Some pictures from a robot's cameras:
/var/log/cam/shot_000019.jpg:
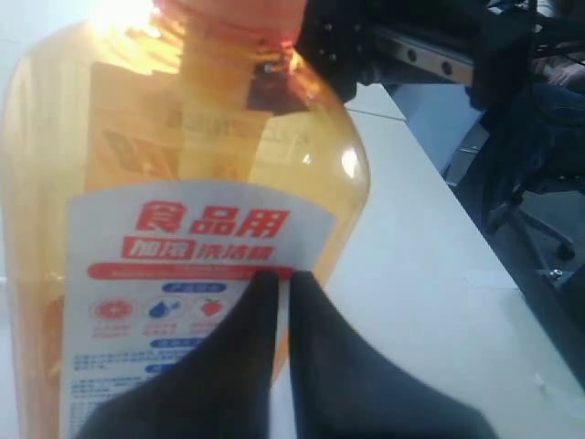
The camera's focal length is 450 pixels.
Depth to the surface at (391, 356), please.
Around 321 millimeters.

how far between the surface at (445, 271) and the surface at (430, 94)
Around 837 millimeters.

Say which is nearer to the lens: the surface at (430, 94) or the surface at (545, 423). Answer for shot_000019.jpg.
The surface at (545, 423).

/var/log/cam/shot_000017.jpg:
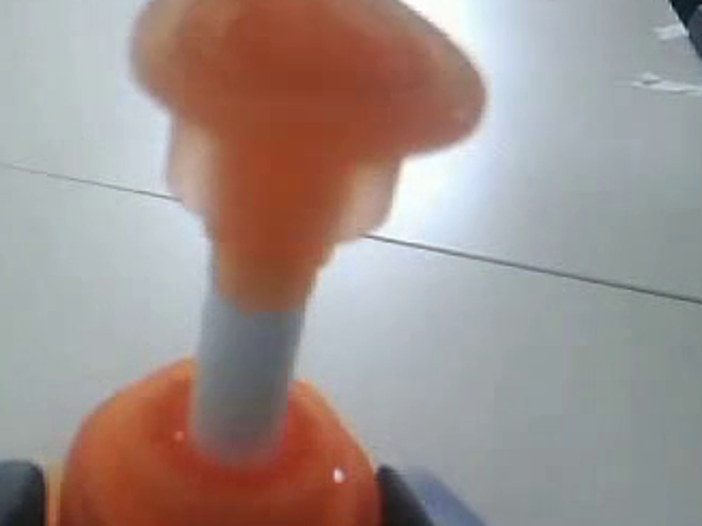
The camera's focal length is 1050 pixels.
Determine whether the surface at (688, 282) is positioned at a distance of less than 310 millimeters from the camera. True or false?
False.

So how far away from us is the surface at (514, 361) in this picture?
Around 535 millimeters.

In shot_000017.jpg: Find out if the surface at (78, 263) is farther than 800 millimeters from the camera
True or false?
False.

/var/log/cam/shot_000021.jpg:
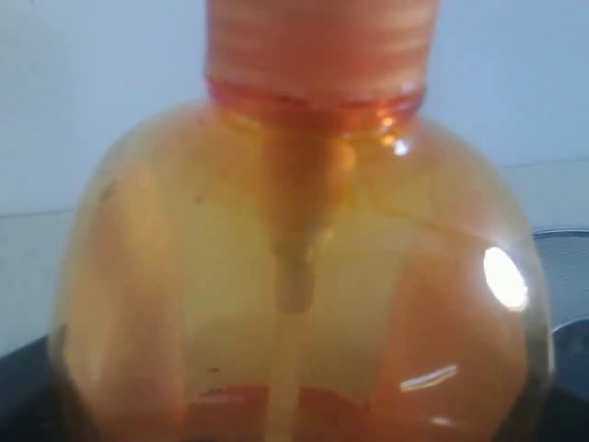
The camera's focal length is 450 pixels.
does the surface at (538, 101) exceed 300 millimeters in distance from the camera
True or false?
True.

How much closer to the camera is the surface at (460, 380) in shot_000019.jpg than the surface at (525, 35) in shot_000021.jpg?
78 millimeters.

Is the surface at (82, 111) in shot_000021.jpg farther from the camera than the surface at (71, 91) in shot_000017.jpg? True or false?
False.

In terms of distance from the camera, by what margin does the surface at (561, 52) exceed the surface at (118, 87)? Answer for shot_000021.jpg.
Around 69 millimeters.

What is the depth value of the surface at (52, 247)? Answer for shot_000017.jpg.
Around 535 millimeters.

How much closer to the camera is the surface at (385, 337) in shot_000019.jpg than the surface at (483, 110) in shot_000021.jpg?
106 millimeters.

